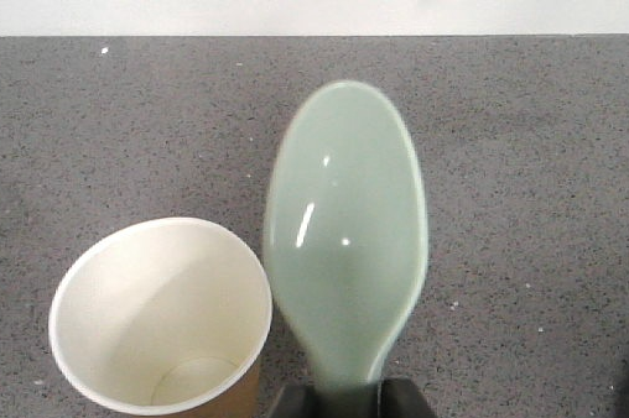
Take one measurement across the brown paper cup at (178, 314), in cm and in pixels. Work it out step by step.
True size ≈ 8.5 cm
Edge pixels: (119, 412), (230, 231)
Apparent size = √((230 − 119)² + (412 − 231)²) = 212 px
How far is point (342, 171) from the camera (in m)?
0.136
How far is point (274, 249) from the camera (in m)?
0.133
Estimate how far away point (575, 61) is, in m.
0.520
